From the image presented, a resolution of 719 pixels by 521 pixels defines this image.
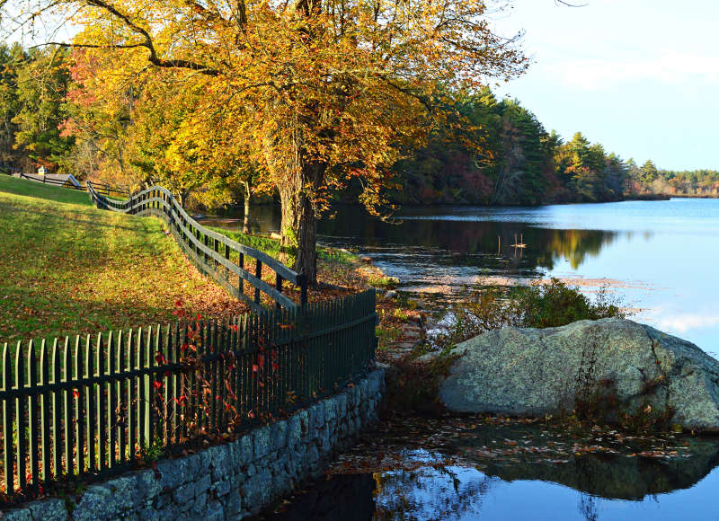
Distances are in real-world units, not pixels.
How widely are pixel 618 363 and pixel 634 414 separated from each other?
3.05 feet

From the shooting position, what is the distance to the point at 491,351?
13.3 m

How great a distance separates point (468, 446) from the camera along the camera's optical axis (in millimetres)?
11203

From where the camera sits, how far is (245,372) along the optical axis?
8.86 metres

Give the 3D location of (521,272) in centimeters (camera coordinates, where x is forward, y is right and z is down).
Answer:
(3641, 833, 62)

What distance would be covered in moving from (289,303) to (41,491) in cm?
719

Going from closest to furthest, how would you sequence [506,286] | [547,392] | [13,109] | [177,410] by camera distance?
[177,410]
[547,392]
[506,286]
[13,109]

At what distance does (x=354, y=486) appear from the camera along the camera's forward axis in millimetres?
9594

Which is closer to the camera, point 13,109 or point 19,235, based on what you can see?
point 19,235

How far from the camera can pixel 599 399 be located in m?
12.5

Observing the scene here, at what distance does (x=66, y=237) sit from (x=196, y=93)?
1132 centimetres

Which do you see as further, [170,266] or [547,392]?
[170,266]

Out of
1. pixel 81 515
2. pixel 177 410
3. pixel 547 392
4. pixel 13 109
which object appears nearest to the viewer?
pixel 81 515

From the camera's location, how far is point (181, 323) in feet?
46.8

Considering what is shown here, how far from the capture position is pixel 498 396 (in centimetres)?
1288

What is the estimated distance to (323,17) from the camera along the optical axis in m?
18.1

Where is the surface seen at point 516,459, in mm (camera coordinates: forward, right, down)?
(10711, 2370, 3009)

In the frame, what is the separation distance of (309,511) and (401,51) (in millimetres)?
13101

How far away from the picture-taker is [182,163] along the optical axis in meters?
32.8

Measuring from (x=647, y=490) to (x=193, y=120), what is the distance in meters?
15.8

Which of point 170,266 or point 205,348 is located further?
point 170,266

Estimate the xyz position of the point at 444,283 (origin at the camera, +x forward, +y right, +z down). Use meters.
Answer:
(30.52, 3.66, 0.99)

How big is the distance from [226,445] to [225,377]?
31.0 inches
